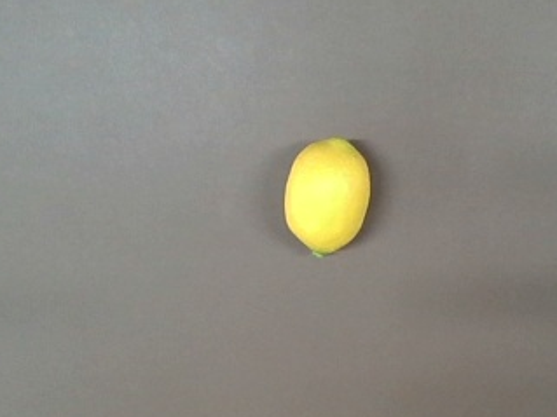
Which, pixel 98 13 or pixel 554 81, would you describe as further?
pixel 98 13

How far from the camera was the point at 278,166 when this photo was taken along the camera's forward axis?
1.799 ft

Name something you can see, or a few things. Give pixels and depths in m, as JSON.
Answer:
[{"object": "lemon", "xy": [325, 196], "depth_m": 0.489}]

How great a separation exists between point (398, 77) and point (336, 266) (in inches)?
6.17

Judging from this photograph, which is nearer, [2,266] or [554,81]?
[554,81]

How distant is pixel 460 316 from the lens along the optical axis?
21.42 inches

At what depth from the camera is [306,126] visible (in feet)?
1.77

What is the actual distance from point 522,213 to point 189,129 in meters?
0.27

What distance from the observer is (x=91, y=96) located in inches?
22.11

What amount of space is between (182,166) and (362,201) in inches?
6.01

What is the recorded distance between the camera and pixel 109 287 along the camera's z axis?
58.2 cm

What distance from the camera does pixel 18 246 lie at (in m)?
0.59

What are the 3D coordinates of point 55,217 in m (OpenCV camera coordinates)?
(-0.182, 0.009, 0.580)

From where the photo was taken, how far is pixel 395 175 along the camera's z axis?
536 millimetres

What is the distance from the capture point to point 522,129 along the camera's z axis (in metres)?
0.52

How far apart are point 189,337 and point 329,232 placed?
0.17 meters

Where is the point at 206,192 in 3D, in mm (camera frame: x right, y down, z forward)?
(-56, -11, 560)

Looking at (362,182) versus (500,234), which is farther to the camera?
(500,234)
